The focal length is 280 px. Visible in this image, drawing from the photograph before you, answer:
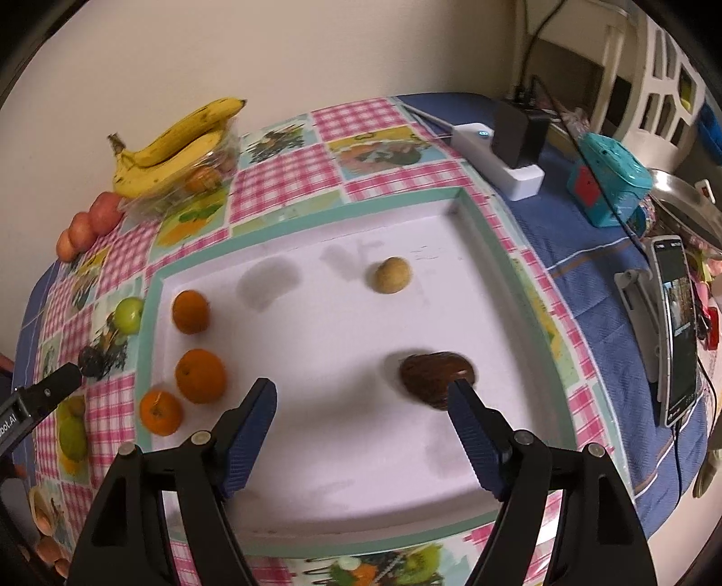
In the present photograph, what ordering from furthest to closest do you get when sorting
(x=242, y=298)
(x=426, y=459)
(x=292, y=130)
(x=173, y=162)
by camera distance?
(x=292, y=130), (x=173, y=162), (x=242, y=298), (x=426, y=459)

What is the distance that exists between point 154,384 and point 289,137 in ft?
1.16

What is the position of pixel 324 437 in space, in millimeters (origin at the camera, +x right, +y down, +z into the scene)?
(-22, 80, 159)

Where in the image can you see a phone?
(677, 325)

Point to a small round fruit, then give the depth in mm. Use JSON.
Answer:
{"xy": [394, 275], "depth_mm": 183}

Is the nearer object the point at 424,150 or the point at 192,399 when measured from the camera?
the point at 192,399

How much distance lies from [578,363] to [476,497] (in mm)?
121

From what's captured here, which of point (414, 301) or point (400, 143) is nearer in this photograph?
point (414, 301)

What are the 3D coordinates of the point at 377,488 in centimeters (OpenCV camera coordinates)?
(1.1, 10.8, 14.2)

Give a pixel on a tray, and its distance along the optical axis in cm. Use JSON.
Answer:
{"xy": [496, 300], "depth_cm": 18.2}

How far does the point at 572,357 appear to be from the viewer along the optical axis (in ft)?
0.52

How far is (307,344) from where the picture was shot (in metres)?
0.19

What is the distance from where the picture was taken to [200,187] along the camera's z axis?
287mm

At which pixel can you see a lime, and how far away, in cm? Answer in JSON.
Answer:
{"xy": [129, 314], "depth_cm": 19.4}

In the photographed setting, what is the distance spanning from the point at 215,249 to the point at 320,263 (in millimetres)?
93

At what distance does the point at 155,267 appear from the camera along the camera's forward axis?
0.25 meters

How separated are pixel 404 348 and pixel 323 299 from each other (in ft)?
0.22

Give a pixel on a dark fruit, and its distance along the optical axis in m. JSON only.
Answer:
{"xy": [436, 377], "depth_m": 0.142}

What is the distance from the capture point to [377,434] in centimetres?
15.6

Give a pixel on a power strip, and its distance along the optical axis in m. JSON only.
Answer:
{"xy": [497, 160], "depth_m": 0.224}

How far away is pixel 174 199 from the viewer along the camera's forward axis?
0.939ft

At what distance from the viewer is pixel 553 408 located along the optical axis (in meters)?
0.13

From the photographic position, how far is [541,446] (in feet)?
0.20
